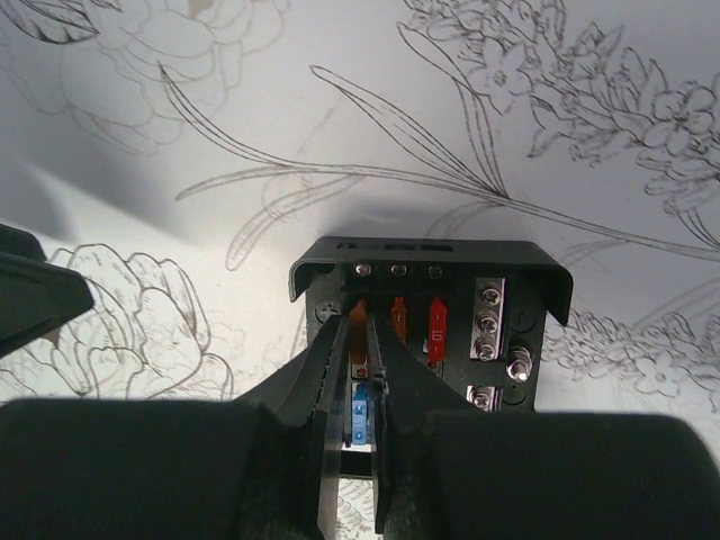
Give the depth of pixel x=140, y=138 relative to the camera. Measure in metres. 0.167
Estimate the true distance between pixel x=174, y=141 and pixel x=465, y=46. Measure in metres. 0.110
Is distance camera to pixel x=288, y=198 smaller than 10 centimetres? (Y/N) N
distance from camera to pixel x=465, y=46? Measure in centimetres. 14.6
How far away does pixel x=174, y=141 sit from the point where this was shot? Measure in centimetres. 16.6
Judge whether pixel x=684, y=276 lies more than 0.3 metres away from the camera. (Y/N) N
